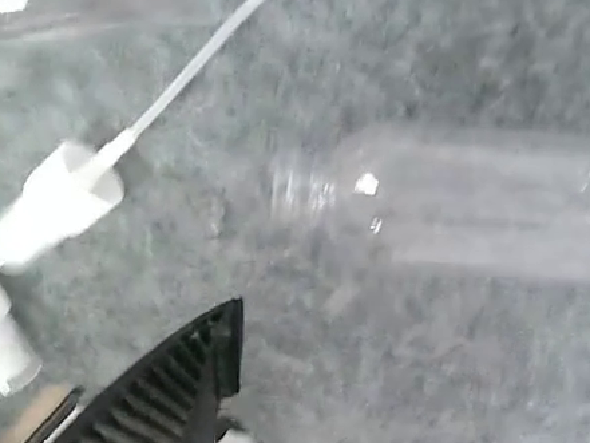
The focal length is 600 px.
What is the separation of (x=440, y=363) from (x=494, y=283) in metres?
0.035

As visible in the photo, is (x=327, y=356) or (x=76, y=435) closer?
(x=76, y=435)

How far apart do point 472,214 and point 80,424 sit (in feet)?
0.469

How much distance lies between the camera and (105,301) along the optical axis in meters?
0.210

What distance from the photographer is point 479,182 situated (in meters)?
0.195

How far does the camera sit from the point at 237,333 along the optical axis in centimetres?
12.5

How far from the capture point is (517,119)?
0.188 meters

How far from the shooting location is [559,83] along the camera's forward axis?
0.184 m

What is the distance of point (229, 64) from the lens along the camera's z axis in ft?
0.604

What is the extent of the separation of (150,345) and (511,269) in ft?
0.422

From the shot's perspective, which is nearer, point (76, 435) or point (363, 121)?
point (76, 435)

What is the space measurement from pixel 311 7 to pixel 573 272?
0.123m

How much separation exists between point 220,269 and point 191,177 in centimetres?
3.3

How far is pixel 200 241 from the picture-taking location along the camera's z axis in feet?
0.664

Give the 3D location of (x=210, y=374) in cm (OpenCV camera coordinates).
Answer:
(-1.6, 2.9, 11.4)

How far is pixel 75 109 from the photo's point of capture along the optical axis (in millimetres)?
189

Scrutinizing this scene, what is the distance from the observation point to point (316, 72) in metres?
0.184

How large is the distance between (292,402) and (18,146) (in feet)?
0.418

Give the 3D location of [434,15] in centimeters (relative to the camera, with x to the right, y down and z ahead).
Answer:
(4.1, -6.1, 17.9)

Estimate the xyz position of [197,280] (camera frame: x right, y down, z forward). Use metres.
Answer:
(-0.033, 0.020, 0.207)
